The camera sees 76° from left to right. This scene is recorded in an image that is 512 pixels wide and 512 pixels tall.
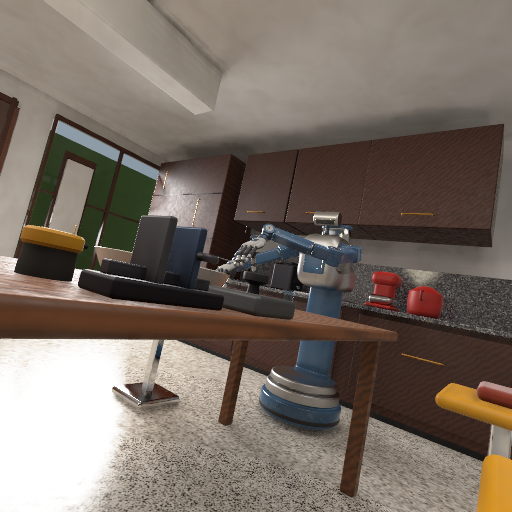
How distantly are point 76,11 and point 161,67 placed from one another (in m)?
0.694

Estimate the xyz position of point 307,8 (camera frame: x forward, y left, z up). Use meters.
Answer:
(2.488, -0.394, 1.895)

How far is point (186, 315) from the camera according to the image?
545 mm

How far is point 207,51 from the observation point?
10.411 ft

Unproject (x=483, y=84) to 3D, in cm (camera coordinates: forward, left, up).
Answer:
(287.6, -201.4, 151.9)

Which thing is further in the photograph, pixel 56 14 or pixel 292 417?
pixel 56 14

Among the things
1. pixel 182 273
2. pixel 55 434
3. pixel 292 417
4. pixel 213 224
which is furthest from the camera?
pixel 213 224

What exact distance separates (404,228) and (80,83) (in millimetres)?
4368

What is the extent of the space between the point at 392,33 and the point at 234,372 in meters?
2.811

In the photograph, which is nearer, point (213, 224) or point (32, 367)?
point (32, 367)

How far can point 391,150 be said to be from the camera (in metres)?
3.333

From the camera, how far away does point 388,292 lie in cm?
323.5

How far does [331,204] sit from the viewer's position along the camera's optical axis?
360.9 centimetres

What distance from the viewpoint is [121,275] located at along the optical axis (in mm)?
556

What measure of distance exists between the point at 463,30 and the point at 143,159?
506.5cm

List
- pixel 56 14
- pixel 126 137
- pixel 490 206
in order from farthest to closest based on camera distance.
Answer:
pixel 126 137 → pixel 56 14 → pixel 490 206

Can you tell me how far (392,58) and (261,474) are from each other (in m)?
3.229

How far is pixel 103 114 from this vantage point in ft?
16.417

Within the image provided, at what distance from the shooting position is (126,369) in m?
2.745

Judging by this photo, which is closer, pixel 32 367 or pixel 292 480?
pixel 292 480

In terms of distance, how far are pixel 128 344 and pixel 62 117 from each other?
3605 mm

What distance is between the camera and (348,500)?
4.947 feet

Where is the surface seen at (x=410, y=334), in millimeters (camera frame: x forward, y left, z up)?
(2724, -1295, -658)
